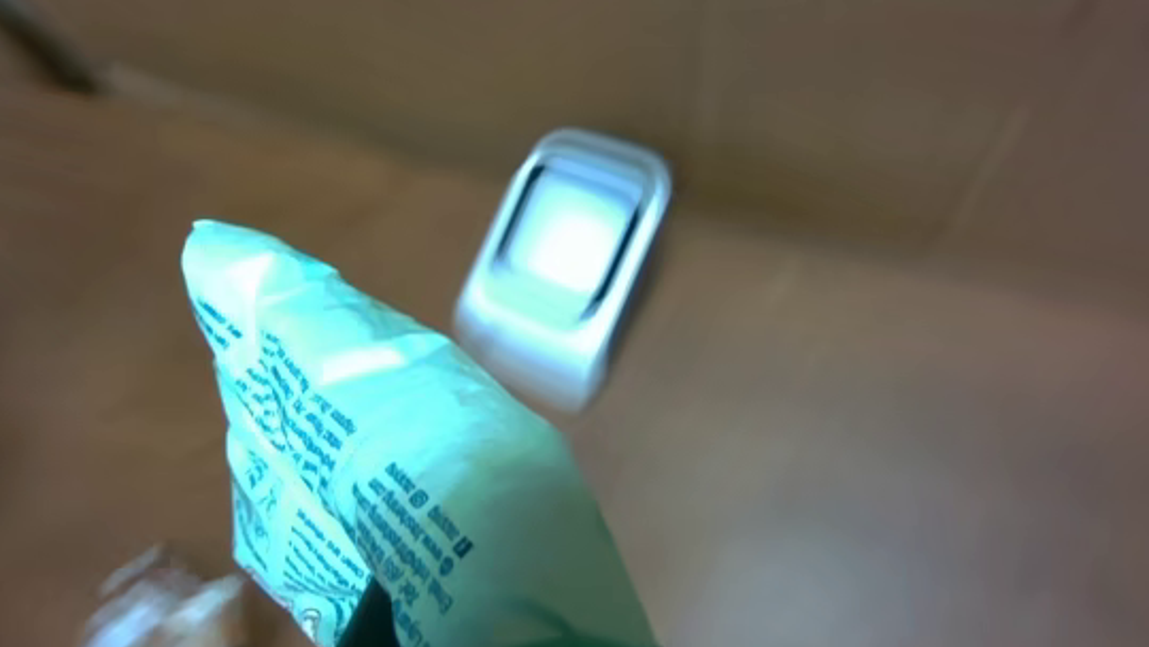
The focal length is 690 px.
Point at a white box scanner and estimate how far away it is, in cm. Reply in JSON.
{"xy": [586, 201], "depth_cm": 39.1}
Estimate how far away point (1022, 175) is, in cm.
35.9
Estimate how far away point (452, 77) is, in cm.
48.3
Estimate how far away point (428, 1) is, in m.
0.42
